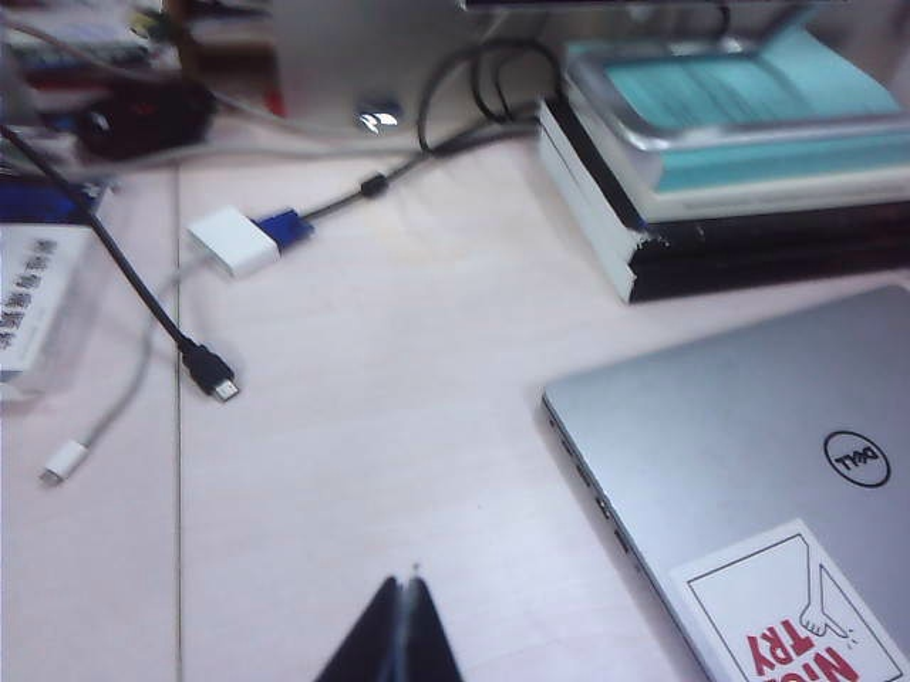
In the pointing direction, the distance still to close between the jaws and the white adapter at column 235, row 239 is 0.390 metres.
Lining my fingers up with the white adapter at column 235, row 239 takes a sideways move of 0.166 metres left.
Relative to the jaws, the side-to-side position of the black plug at column 211, row 372 is 0.151 metres left.
